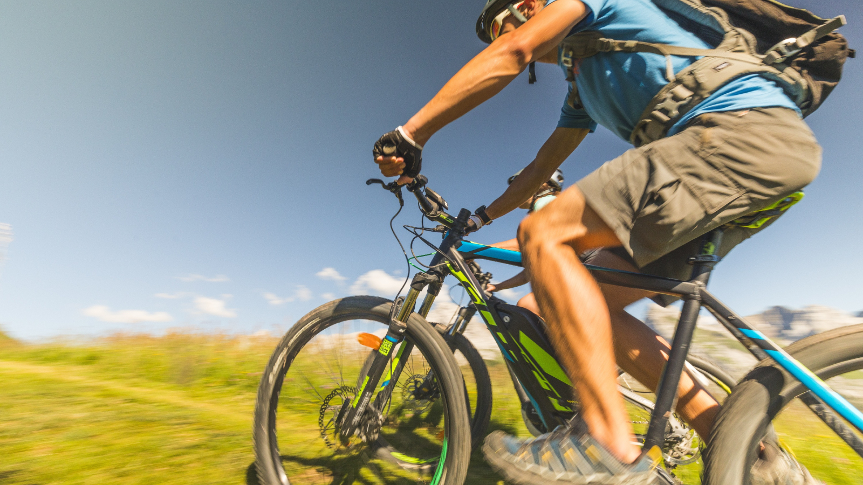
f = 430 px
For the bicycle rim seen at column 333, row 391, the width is 572 mm.
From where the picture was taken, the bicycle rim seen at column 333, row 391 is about 1271 mm away.
